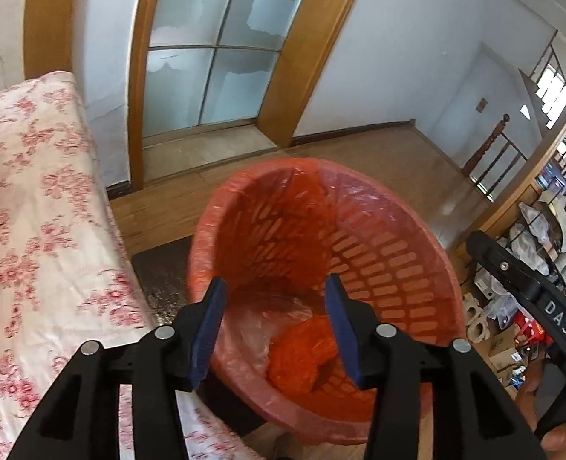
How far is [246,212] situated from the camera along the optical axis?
0.26m

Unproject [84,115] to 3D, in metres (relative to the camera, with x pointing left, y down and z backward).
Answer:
(0.252, -0.141, -0.238)

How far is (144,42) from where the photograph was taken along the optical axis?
0.58 m

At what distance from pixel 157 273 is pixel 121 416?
0.35 m

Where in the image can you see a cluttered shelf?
(541,245)

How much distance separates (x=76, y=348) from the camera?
0.326 ft

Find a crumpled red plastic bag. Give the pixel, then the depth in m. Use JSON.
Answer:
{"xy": [303, 352], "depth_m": 0.366}

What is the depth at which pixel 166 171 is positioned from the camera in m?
1.22

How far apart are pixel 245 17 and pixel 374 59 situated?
1.01 meters

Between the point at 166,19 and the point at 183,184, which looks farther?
the point at 183,184

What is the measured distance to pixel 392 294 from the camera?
0.33m

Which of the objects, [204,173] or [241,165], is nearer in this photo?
[204,173]

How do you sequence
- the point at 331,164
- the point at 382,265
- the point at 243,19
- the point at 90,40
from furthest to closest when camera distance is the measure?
the point at 243,19 → the point at 90,40 → the point at 382,265 → the point at 331,164

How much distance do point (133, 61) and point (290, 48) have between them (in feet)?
3.30

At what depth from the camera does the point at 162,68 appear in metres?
0.98

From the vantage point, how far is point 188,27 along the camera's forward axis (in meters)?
0.88

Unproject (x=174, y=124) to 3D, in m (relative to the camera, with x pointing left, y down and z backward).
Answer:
(0.617, -0.593, -1.313)

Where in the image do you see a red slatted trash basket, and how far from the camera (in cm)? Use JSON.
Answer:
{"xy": [388, 253], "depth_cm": 33.7}

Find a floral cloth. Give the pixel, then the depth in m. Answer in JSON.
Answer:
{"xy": [51, 211], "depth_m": 0.137}

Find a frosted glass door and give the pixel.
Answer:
[218, 36]

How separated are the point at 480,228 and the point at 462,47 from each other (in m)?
2.94

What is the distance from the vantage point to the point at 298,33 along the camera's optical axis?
120.4cm
